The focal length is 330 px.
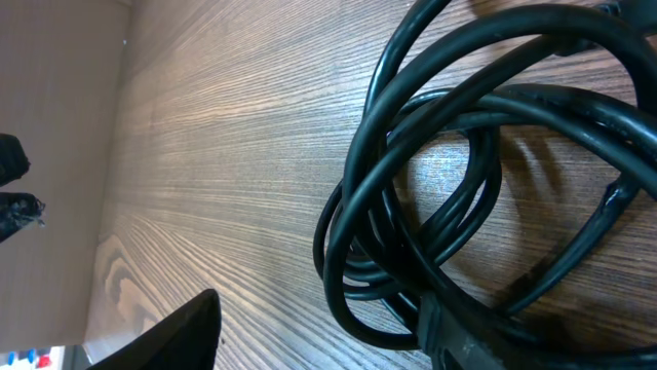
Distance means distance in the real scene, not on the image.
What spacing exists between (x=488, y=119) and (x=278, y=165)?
159 millimetres

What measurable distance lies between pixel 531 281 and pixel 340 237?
3.20 inches

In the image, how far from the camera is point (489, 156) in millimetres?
111

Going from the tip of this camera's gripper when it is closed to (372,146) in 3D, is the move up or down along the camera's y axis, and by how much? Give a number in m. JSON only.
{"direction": "up", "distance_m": 0.044}

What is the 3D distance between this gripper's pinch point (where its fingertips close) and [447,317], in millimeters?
34

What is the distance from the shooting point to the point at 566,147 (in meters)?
0.116

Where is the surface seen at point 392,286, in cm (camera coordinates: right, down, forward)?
(2.4, 3.6, 11.9)

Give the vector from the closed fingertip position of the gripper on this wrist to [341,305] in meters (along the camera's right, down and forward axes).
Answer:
(0.005, 0.001, 0.002)

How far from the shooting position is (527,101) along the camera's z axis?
0.277 feet

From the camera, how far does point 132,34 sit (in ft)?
2.023

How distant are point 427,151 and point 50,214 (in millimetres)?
712

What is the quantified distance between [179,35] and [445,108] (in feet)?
1.474

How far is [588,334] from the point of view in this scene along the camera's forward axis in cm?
10.6

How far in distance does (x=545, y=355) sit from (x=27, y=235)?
2.516ft

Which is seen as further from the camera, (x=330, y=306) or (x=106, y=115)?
(x=106, y=115)

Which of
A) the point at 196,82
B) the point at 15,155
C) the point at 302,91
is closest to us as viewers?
the point at 15,155

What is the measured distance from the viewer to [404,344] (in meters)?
0.117

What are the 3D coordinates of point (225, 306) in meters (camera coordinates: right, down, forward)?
(-0.081, 0.100, 0.271)

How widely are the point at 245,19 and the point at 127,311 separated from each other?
0.420m

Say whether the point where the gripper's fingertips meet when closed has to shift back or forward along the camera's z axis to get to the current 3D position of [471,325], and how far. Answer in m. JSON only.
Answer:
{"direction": "back", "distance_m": 0.024}

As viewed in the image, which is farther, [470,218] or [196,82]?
[196,82]

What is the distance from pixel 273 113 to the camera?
250mm

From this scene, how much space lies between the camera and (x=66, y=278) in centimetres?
62.7

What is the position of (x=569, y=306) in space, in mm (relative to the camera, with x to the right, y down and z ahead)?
(82, 41, 110)

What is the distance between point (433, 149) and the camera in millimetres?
152

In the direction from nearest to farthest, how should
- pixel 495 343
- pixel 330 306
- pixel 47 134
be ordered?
1. pixel 495 343
2. pixel 330 306
3. pixel 47 134
